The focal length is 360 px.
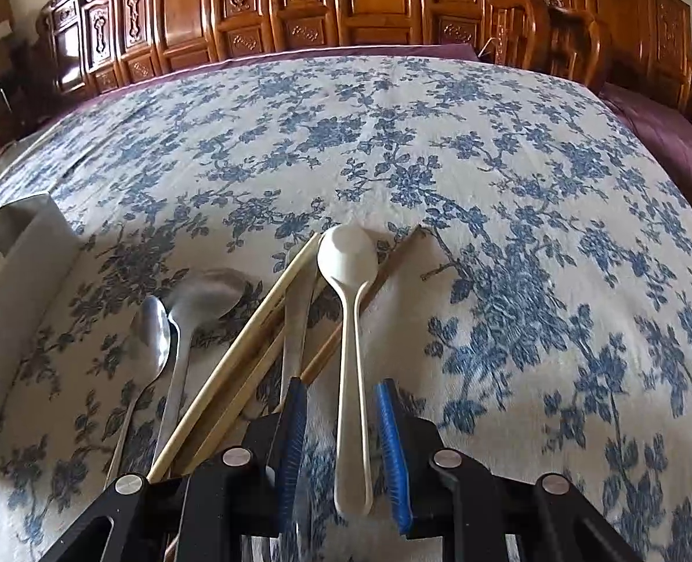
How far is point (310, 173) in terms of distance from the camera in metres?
0.25

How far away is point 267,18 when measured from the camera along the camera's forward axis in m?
0.93

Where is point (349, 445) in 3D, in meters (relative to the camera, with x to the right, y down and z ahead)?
(0.001, 0.061, 0.124)

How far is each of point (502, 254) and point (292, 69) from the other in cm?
42.3

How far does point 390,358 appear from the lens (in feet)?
0.50

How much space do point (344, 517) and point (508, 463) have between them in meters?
0.07

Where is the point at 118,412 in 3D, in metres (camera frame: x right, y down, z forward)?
(-0.111, 0.063, 0.140)

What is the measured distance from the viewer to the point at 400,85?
14.47 inches

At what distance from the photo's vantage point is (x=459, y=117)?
303 mm

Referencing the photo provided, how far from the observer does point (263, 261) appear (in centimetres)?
19.6

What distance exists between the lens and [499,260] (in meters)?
0.18

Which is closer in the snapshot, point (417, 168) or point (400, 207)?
point (400, 207)

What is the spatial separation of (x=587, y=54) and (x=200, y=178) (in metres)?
0.69

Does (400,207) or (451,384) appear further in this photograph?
(400,207)

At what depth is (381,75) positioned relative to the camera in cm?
39.5

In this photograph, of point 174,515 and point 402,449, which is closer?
point 174,515

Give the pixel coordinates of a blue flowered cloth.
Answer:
(518,190)

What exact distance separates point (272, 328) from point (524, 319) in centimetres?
12.1
